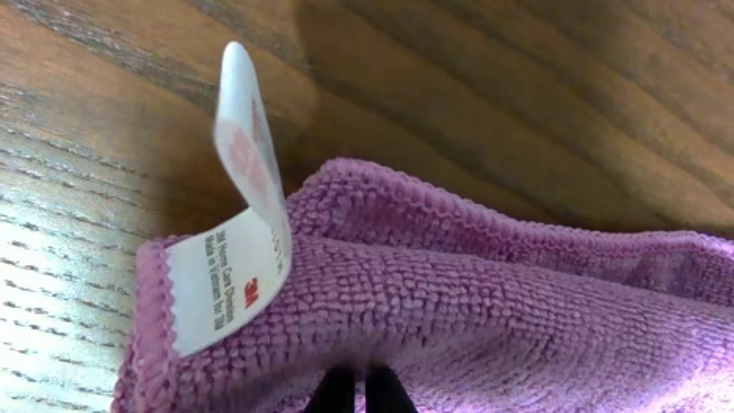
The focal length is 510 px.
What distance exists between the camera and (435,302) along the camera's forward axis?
0.089 m

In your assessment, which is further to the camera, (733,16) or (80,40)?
(733,16)

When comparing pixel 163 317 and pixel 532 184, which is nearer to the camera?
pixel 163 317

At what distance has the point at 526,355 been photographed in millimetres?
97

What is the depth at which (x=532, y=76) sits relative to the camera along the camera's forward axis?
110 mm

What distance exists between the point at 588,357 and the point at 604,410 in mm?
17

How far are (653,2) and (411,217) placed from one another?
7.5 centimetres

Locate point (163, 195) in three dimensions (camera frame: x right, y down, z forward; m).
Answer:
(-0.038, -0.002, 0.093)

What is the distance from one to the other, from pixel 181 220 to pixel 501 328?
63mm

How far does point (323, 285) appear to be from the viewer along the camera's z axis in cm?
8.4

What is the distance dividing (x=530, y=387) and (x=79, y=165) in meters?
0.094

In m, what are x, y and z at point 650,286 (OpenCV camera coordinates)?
(0.067, 0.019, 0.122)

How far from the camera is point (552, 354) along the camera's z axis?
0.323ft

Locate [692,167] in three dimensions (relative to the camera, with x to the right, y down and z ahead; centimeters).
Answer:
(8.1, -1.0, 12.9)

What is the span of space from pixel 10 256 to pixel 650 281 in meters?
0.135

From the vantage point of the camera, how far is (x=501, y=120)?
0.110 meters

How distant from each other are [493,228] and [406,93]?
0.033 meters

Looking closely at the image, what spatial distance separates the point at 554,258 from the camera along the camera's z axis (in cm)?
11.1

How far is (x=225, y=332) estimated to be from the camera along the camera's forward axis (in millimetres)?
77

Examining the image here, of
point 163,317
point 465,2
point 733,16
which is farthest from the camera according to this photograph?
point 733,16

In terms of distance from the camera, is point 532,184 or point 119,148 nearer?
point 119,148

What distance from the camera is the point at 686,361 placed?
110mm

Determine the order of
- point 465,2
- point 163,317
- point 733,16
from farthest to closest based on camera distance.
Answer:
point 733,16 → point 465,2 → point 163,317
